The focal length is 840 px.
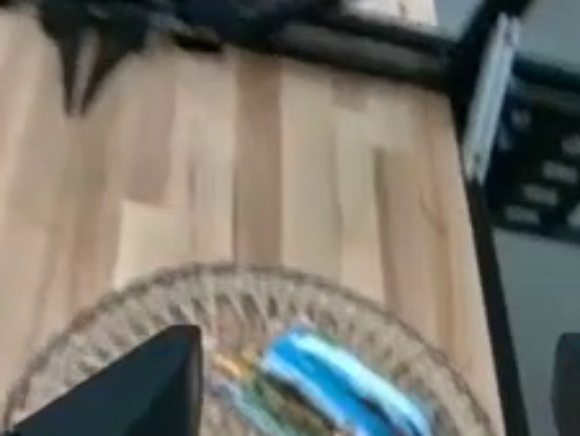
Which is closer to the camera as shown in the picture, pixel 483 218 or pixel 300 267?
pixel 300 267

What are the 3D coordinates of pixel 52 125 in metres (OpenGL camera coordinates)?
(-0.197, 0.077, -0.703)

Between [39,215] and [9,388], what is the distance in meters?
0.14

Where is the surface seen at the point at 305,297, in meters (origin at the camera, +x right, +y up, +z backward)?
(0.013, -0.065, -0.674)

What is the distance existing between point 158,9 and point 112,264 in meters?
0.19

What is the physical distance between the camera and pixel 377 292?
27.80 inches

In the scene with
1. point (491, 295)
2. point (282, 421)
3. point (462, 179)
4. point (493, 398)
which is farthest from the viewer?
point (462, 179)

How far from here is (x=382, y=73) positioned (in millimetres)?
867

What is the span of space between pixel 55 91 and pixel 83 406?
680 mm

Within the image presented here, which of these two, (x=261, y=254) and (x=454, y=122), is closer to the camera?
(x=261, y=254)

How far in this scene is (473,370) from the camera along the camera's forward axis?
0.69 m

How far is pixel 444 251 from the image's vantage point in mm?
757

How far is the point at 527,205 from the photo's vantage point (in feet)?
3.33

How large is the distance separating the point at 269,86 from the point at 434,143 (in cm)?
17.5

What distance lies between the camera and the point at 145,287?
0.64m

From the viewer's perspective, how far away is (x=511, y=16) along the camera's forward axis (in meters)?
0.80

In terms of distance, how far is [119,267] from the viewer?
2.117 ft

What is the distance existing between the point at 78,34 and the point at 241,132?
0.22 m

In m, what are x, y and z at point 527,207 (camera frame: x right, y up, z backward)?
(0.293, 0.013, -1.020)

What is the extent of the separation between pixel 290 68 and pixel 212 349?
0.34 meters

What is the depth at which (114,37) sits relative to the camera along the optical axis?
58.2cm

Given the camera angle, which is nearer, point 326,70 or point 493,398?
point 493,398

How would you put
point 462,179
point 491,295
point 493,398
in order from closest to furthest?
point 493,398, point 491,295, point 462,179
